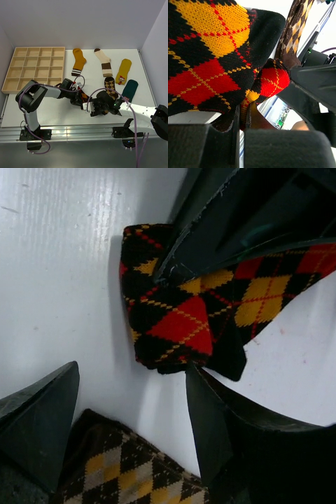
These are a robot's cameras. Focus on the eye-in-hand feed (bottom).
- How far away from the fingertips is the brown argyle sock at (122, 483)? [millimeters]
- 87 millimeters
